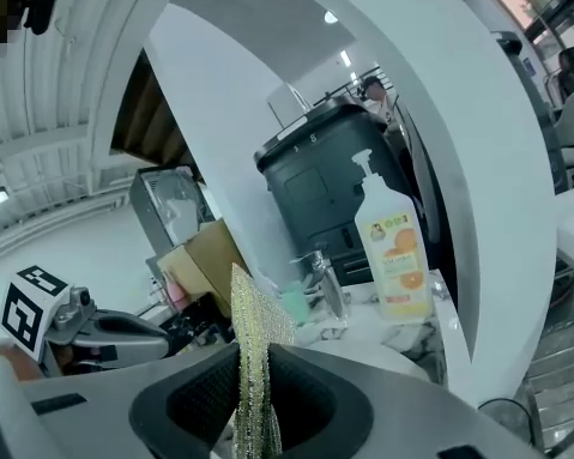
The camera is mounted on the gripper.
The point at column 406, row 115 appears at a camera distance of 0.768 metres.
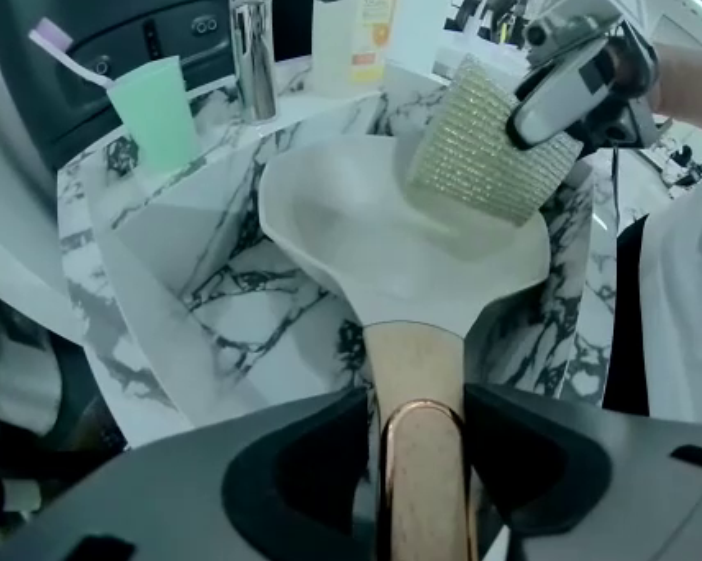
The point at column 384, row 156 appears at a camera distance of 0.347 metres.
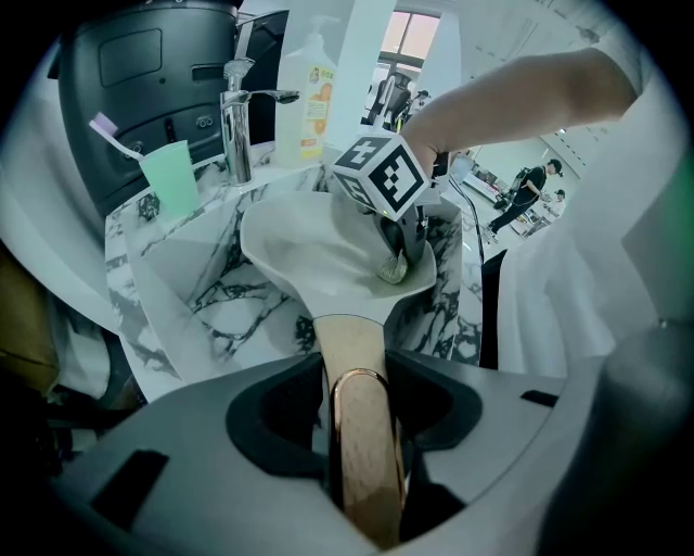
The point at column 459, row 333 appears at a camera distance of 0.110 metres.
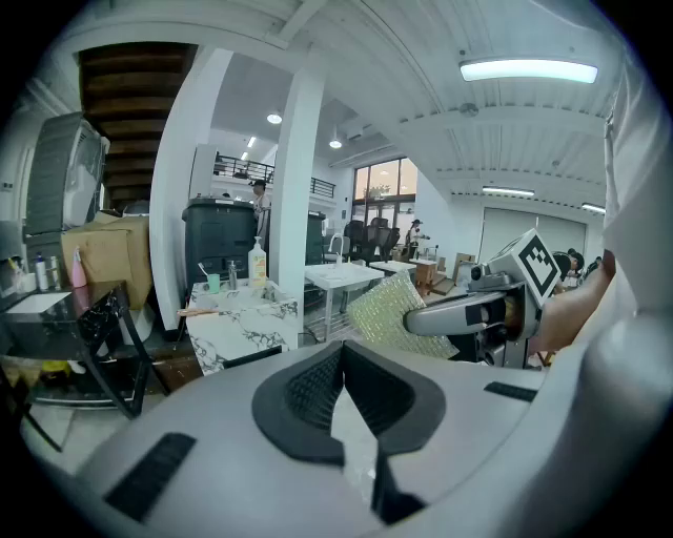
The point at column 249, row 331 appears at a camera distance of 0.588 metres.
